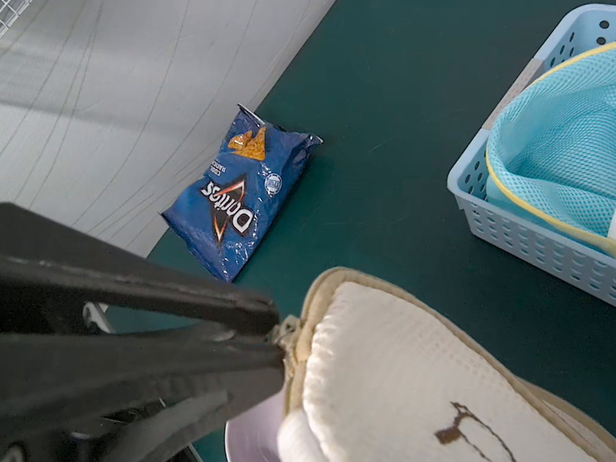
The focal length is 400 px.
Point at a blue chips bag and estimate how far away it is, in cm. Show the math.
Pixel: (223, 212)
Edges: (193, 253), (280, 129)
Apparent size = sqrt((280 - 193)^2 + (253 - 129)^2) = 151 px
True size: about 20.1 cm
Depth = focal length * true size / apparent size = 400 * 20.1 / 151 = 53.2 cm
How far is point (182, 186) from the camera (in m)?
0.682
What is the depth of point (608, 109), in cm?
35.4
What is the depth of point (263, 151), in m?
0.533
